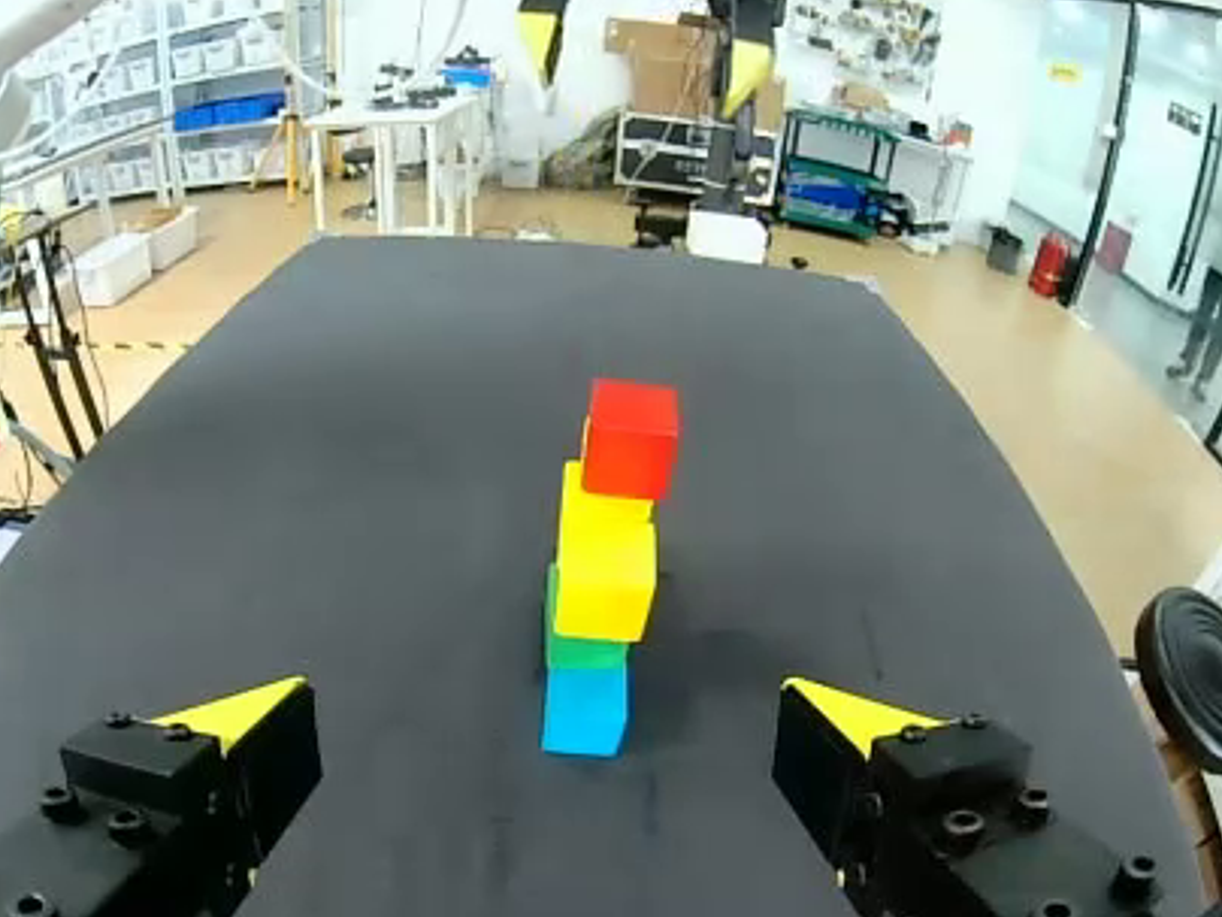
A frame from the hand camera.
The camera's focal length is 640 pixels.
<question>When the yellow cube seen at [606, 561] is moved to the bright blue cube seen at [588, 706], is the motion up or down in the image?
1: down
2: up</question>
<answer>1</answer>
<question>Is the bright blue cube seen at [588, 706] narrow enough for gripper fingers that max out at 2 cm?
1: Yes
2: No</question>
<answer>2</answer>
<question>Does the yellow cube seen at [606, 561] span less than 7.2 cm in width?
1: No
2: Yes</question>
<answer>2</answer>
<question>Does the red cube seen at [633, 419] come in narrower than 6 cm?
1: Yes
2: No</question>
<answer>1</answer>
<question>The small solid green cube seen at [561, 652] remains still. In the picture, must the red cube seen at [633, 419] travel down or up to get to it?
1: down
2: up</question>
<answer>1</answer>
